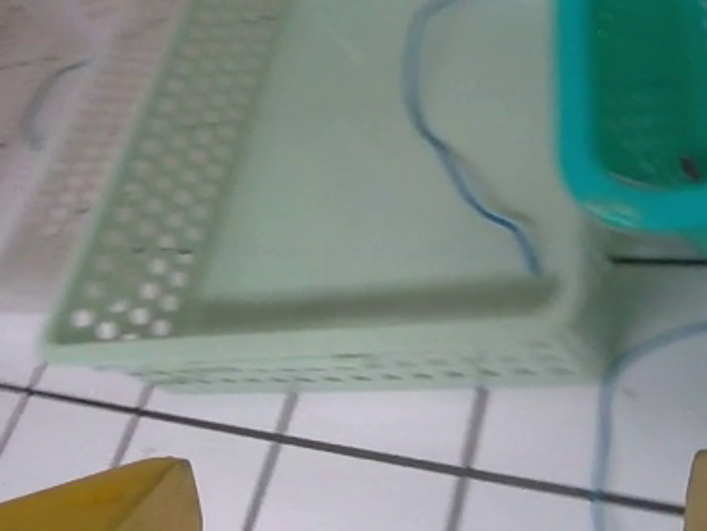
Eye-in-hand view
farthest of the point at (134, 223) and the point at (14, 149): the point at (14, 149)
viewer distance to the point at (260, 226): 443 mm
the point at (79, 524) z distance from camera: 78 mm
